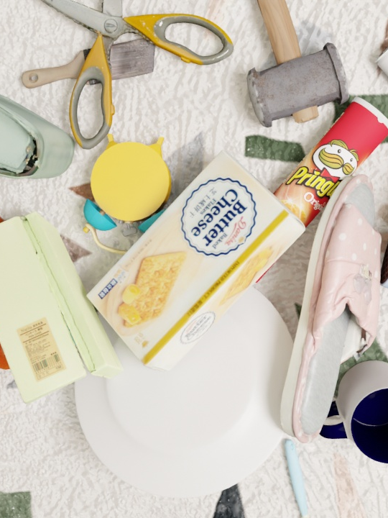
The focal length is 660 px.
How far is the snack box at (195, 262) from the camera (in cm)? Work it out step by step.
Edges: (268, 189), (124, 343)
Physical size across the view ≈ 21.2 cm
Apparent size = √((268 - 124)² + (343 - 189)²) = 211 px
Depth = focal length × physical size / apparent size = 660 × 21.2 / 211 = 66.3 cm
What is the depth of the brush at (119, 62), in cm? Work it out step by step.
Edges: (21, 81), (154, 54)
Physical size across the view ≈ 14.7 cm
Apparent size = √((154 - 21)² + (81 - 54)²) = 136 px
Depth = focal length × physical size / apparent size = 660 × 14.7 / 136 = 71.3 cm
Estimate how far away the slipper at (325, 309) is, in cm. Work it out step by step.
Edges: (360, 173), (306, 442)
Physical size across the view ≈ 27.2 cm
Apparent size = √((360 - 306)² + (442 - 173)²) = 274 px
Depth = focal length × physical size / apparent size = 660 × 27.2 / 274 = 65.5 cm
